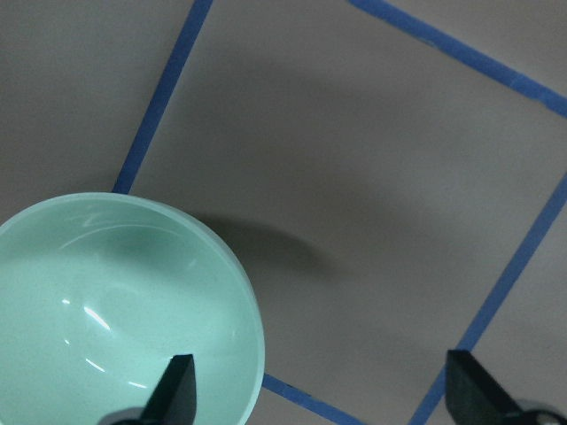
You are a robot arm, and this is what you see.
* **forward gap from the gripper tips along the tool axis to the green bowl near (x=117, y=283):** 90 millimetres
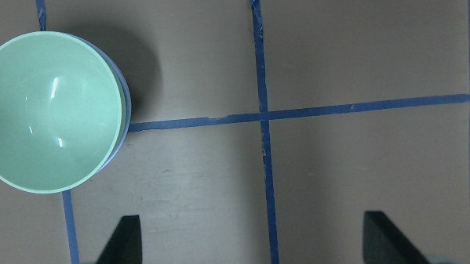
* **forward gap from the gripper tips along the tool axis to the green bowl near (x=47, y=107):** 250 millimetres
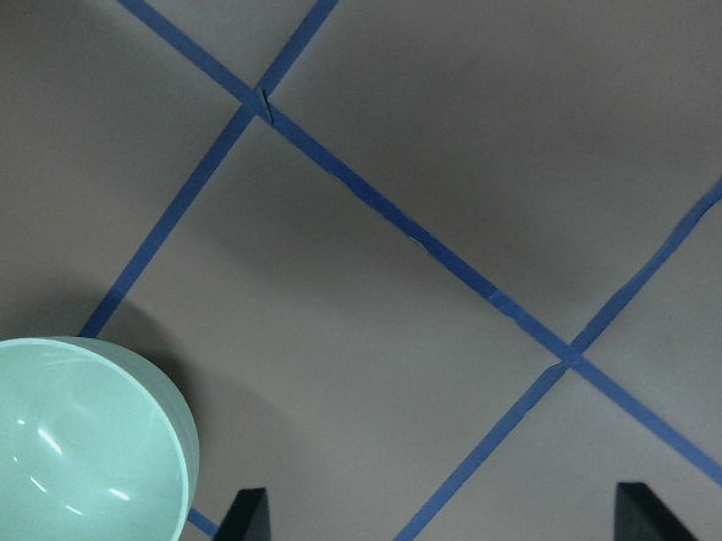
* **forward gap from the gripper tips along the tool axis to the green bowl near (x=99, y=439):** 185 millimetres
